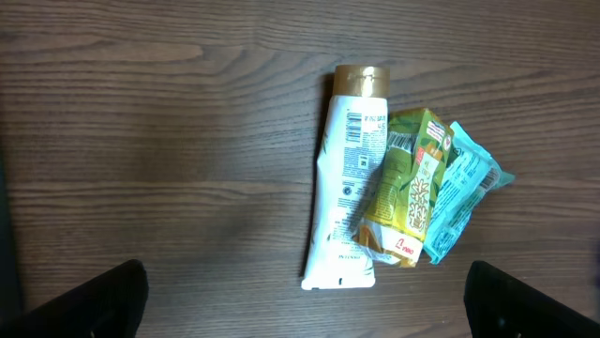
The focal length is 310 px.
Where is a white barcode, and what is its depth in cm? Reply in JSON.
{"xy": [354, 116], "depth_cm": 25.7}
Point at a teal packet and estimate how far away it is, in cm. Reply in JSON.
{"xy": [475, 176], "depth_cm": 29.4}
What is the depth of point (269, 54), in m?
0.28
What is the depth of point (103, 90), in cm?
26.3
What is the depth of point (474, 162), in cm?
29.3
